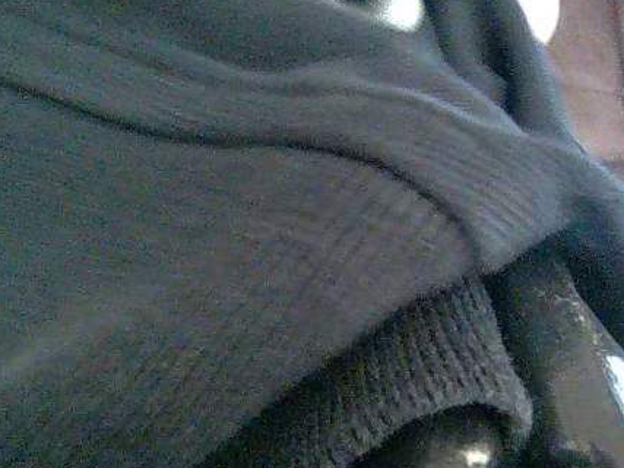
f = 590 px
- Checking: how far is point column 238, row 261 from my camera right now?
- 58 mm.
- What distance is point column 130, row 18 from the camera at?
- 82 mm.
- What's the straight distance from point column 238, row 261 over to point column 516, row 366?
- 31 mm.
- Checking: how far is point column 366, row 145 from my camera right now?
- 62 mm.
